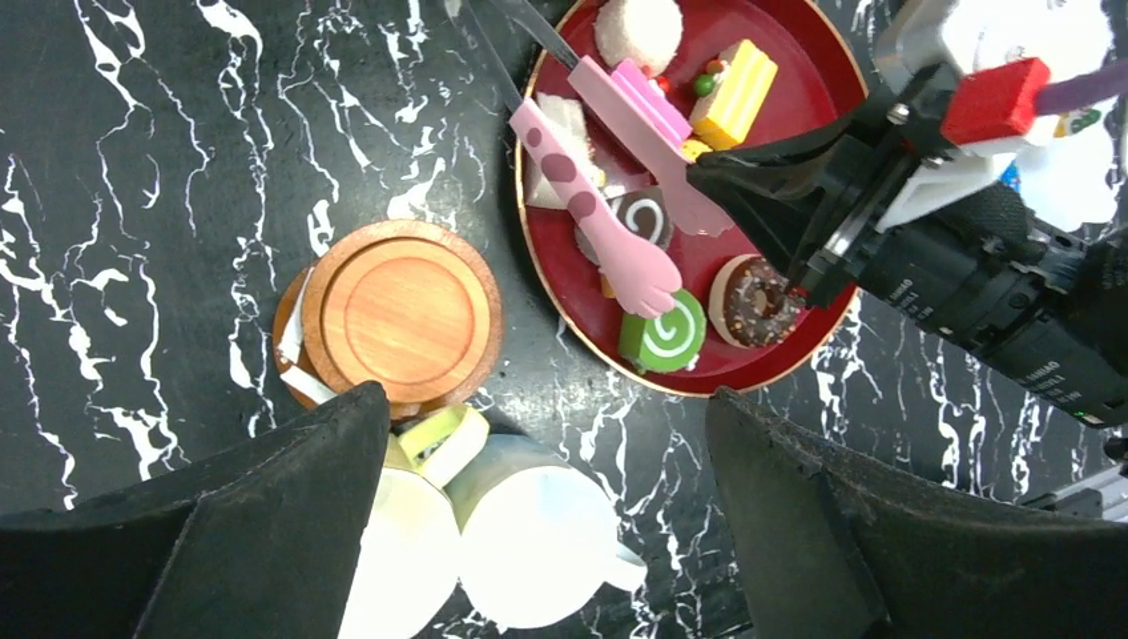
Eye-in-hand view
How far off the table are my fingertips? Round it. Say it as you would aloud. Nine inches.
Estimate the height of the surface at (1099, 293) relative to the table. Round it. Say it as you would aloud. Ten inches.
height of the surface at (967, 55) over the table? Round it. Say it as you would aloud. Ten inches.
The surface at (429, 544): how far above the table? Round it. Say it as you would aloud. Four inches.
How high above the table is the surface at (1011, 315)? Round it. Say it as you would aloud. Nine inches.
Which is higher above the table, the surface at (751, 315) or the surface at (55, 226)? The surface at (751, 315).
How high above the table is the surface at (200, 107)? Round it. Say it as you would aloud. Zero inches.
